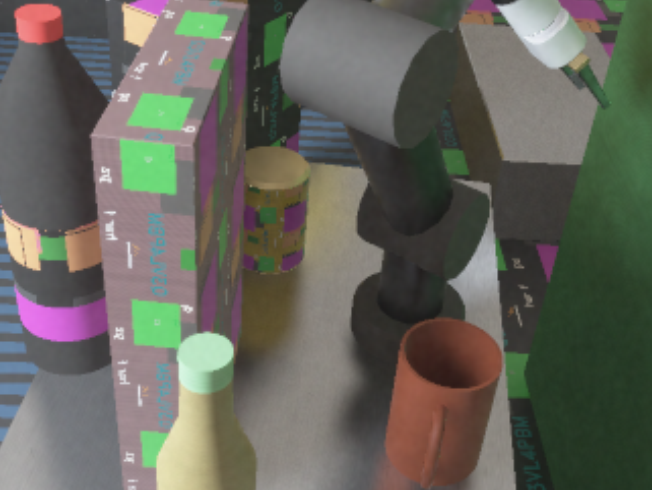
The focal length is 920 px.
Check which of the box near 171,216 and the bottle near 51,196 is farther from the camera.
The bottle
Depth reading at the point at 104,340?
79.5 centimeters
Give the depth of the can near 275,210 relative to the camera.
87.3 centimeters
